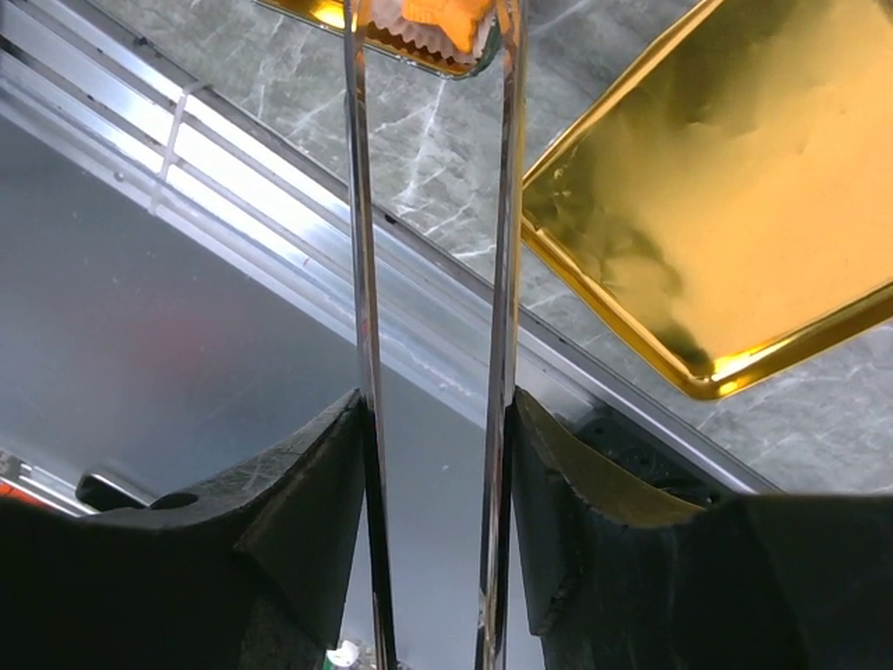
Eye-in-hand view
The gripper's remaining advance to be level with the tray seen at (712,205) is 5.5 inches.
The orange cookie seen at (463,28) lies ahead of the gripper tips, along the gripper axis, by 5.8 inches.
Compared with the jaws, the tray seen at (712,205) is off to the right.
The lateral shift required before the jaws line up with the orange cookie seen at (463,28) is 0.3 inches right.
